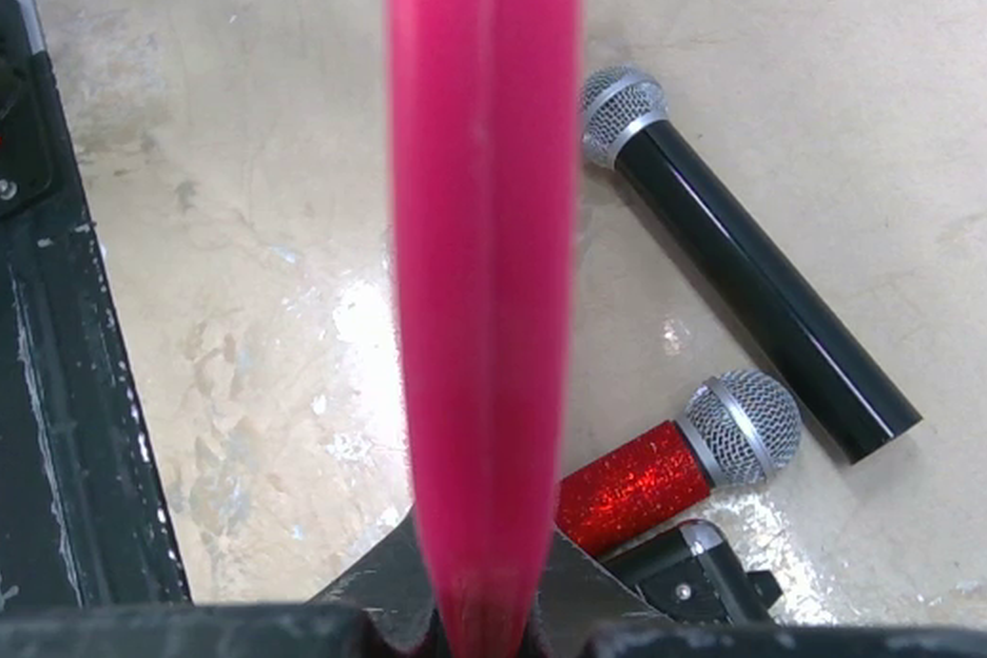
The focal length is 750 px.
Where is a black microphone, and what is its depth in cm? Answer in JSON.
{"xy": [632, 137], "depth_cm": 36.6}
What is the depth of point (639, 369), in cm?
37.3
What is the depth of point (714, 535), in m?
0.293
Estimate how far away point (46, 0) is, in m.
0.570
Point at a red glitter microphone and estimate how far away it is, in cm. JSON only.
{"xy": [736, 432], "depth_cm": 30.7}
